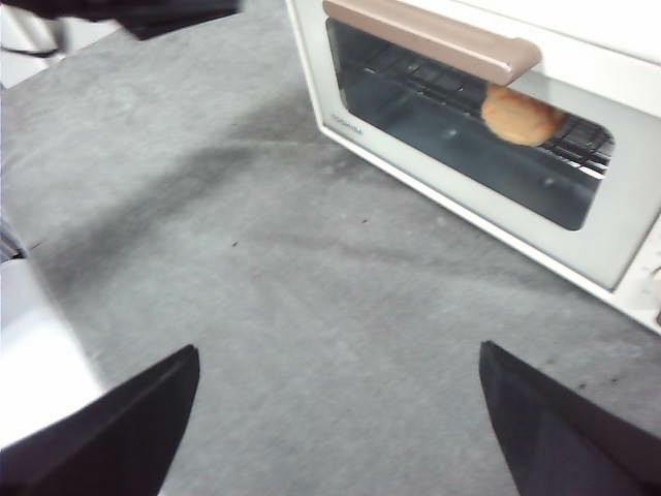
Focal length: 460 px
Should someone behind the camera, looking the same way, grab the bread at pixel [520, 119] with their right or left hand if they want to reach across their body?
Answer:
Left.
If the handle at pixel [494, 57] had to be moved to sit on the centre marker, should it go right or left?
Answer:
Left.
